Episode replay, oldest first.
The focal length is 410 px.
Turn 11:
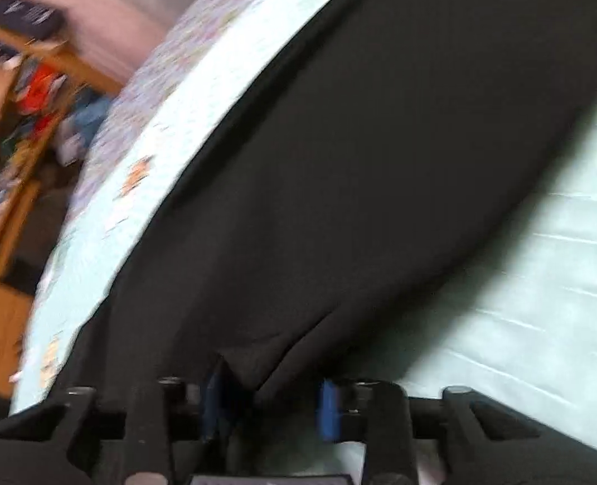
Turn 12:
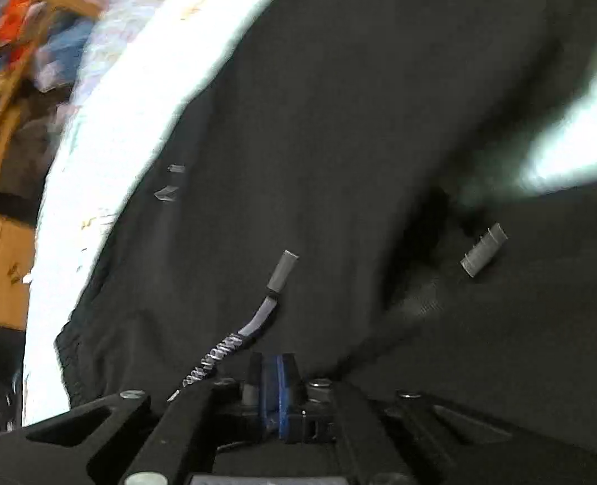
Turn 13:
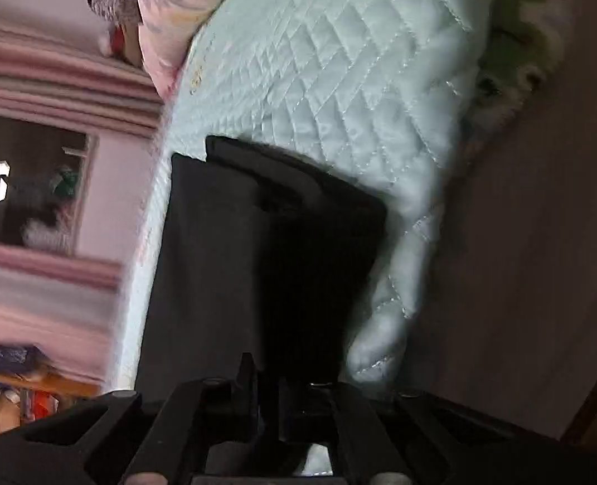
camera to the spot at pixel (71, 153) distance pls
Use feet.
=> 8.7 ft
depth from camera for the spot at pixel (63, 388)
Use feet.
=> 7.3 ft
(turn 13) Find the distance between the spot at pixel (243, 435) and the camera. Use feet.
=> 0.3 ft
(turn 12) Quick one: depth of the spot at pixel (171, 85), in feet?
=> 1.4 ft
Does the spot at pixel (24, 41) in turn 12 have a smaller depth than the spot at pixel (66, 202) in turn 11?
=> yep
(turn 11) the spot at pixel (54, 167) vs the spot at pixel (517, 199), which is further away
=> the spot at pixel (54, 167)
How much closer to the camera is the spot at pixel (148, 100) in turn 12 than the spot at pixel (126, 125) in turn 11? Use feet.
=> 1.6 ft
